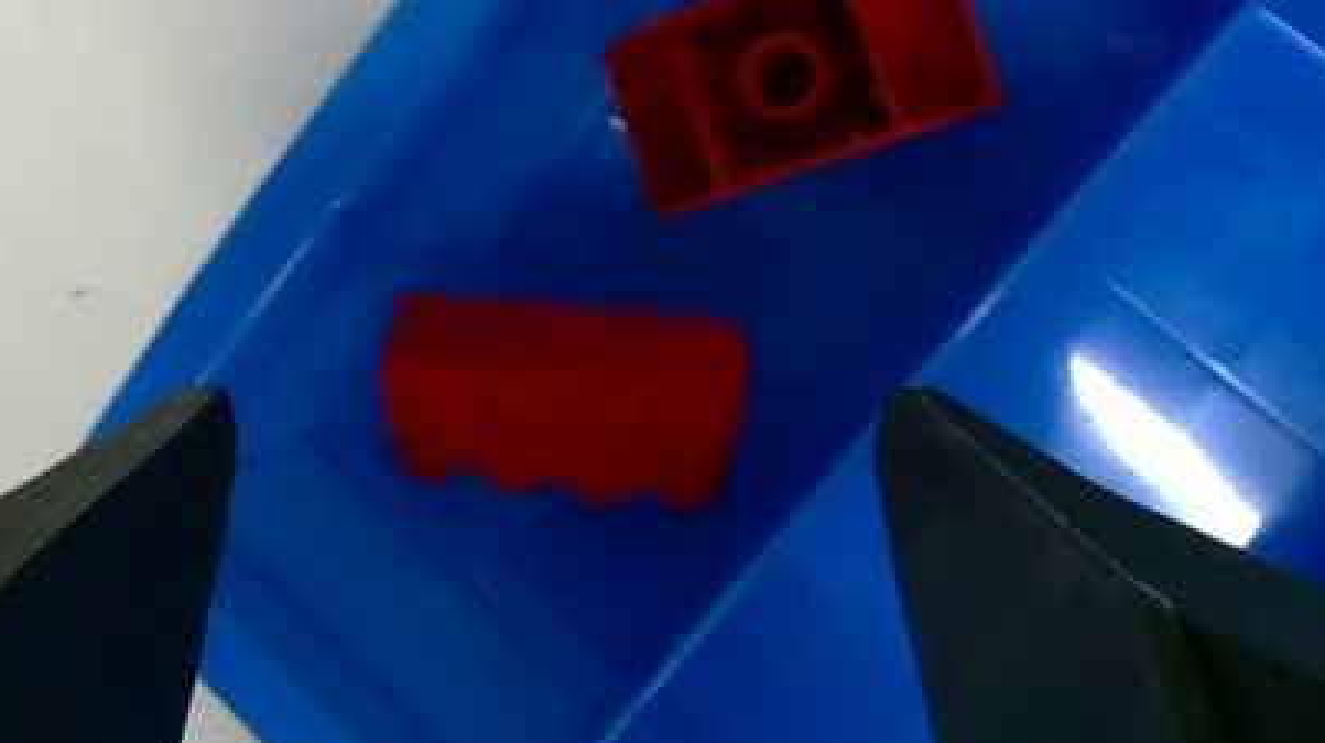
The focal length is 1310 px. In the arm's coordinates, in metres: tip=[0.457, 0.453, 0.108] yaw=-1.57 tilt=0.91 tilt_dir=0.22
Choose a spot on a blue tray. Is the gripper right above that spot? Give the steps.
Blue tray: at (1260, 259)
Where the gripper would land: (678, 362)
Gap right in the picture: about 0.101 m
Gap up in the picture: about 0.018 m
Picture right, in the arm's axes = (cos(yaw), sin(yaw)) = (cos(-1.57), sin(-1.57)) = (0.001, -1.000)
Picture up, in the arm's axes = (-sin(yaw), cos(yaw)) = (1.000, 0.001)
Move = gap right * picture right + gap up * picture up = 0.101 * (0.001, -1.000) + 0.018 * (1.000, 0.001) = (0.018, -0.101) m
New position = tip + move = (0.457, 0.453) + (0.018, -0.101) = (0.475, 0.352) m
Distance to move = sqrt(0.018^2 + (-0.101)^2) = 0.103 m
Lined up (within 0.02 m)? 0.103 >= 0.02, so no
